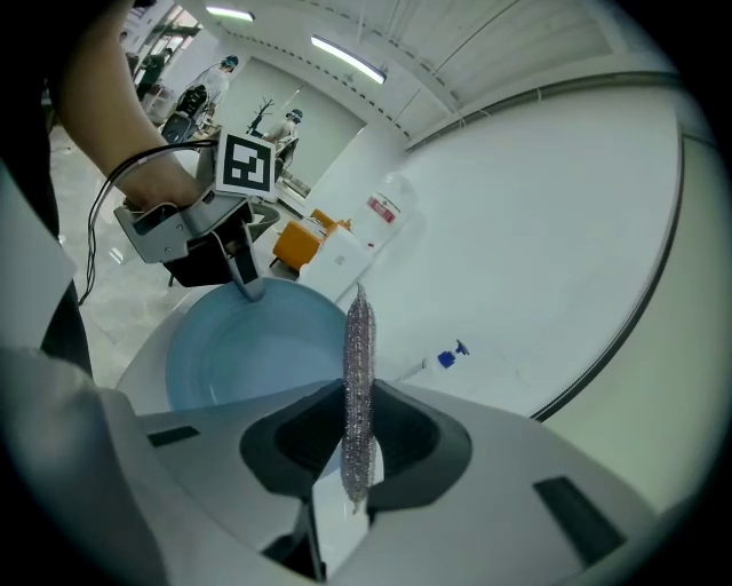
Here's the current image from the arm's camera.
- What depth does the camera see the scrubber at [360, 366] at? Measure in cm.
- Maybe 9.9 cm.
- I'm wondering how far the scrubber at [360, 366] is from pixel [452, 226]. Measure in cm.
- I'd say 77.7 cm.
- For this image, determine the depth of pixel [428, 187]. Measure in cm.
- The depth is 114.6 cm.
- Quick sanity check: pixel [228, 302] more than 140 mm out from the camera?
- Yep.
